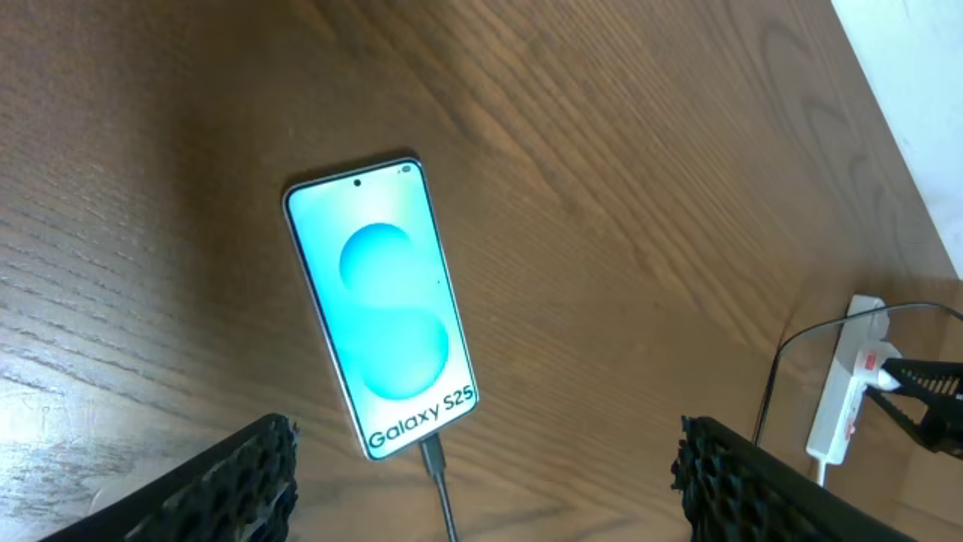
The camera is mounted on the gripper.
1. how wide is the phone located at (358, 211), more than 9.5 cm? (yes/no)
No
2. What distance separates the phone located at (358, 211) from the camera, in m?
0.229 m
